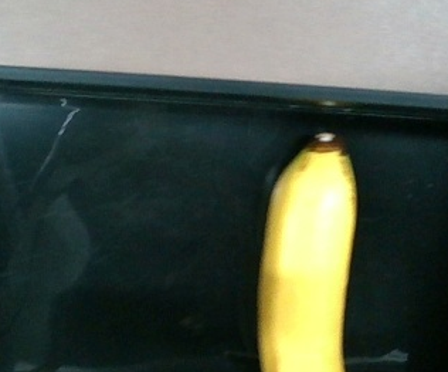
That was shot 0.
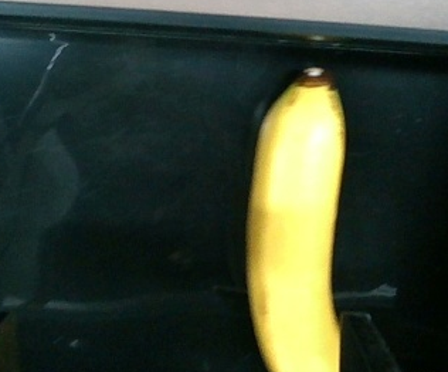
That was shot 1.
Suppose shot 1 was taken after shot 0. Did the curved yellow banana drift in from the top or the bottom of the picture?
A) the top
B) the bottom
B
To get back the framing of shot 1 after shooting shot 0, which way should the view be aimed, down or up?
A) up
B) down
B
